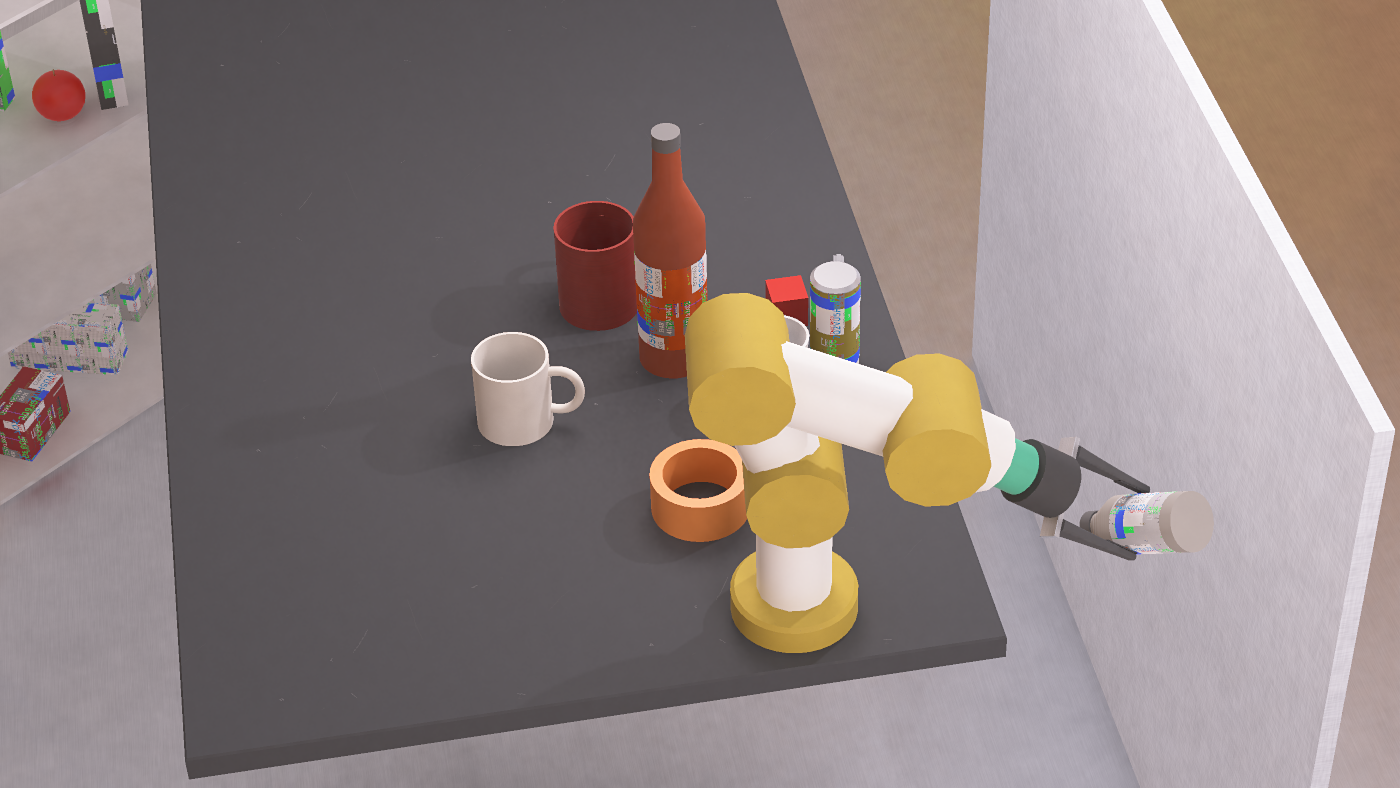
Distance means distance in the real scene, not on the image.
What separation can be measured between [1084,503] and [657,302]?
990mm

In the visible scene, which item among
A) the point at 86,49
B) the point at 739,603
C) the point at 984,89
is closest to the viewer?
the point at 739,603

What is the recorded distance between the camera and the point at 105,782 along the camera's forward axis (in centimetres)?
373.7

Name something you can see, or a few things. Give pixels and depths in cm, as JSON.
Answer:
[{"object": "block", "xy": [789, 297], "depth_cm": 309.7}]

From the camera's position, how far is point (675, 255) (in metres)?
2.950

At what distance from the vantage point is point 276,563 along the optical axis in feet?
9.394

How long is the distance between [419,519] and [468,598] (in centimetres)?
12.8

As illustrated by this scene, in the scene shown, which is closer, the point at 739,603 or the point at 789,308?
the point at 739,603

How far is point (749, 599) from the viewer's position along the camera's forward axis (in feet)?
9.058

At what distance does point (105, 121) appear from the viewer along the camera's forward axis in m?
3.992

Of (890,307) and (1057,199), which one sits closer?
(1057,199)

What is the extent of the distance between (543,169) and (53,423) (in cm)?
122.3

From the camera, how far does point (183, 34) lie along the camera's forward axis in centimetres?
357.7

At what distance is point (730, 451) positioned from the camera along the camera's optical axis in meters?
2.901

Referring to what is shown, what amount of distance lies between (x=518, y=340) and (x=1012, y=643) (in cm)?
116.0

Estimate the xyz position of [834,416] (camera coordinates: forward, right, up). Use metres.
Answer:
(2.557, 0.121, -0.020)

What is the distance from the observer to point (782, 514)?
8.659 ft

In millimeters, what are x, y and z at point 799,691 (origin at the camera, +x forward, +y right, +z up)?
(3829, 134, -402)
